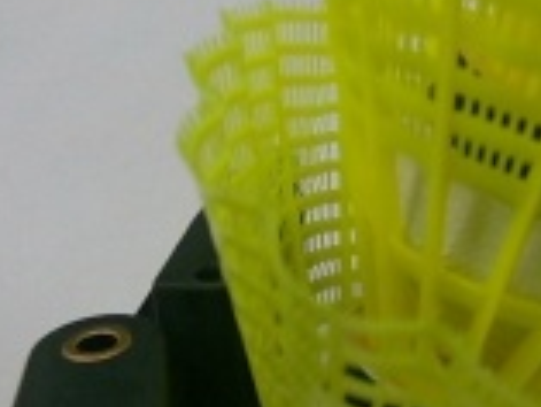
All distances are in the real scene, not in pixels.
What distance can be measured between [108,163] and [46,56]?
0.077m

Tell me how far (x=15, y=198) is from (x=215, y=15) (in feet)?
0.300

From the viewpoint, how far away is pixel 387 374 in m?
0.060

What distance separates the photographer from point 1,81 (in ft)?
0.937

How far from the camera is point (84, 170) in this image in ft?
0.763

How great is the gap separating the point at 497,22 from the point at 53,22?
27.3cm

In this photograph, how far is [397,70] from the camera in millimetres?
61

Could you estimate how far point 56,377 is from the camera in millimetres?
77

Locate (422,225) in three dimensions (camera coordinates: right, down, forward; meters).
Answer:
(0.014, 0.002, 0.068)

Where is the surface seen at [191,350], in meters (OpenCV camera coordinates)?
(-0.009, 0.017, 0.087)

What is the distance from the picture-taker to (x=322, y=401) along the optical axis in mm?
67

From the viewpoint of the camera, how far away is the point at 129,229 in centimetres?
20.7

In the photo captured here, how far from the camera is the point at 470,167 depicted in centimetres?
6.2

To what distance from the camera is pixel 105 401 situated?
0.238ft

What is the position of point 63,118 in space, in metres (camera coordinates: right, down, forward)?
(-0.064, -0.026, 0.255)
